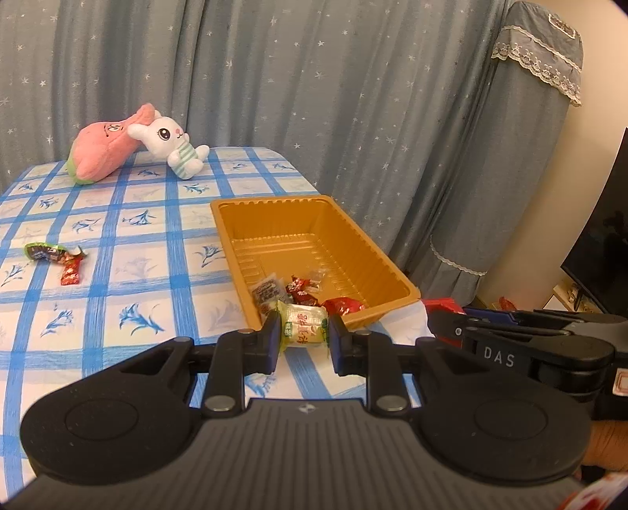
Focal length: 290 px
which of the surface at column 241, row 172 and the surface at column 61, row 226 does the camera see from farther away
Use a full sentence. Between the surface at column 241, row 172 and the surface at column 61, row 226, the one lying at greater depth is the surface at column 241, row 172.
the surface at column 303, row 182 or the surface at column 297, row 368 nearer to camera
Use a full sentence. Comparing how far the surface at column 303, row 182 and the surface at column 297, row 368 are from the camera, the nearer is the surface at column 297, row 368.
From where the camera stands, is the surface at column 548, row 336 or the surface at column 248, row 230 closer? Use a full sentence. Of the surface at column 248, row 230 and the surface at column 548, row 336, the one nearer the lens is the surface at column 548, row 336.
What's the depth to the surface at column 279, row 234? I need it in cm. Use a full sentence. The estimated depth of the surface at column 279, row 234 from the camera is 50.0 cm.
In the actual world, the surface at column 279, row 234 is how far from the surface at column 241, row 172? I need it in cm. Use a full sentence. The distance of the surface at column 279, row 234 from the surface at column 241, row 172 is about 27.2 cm.
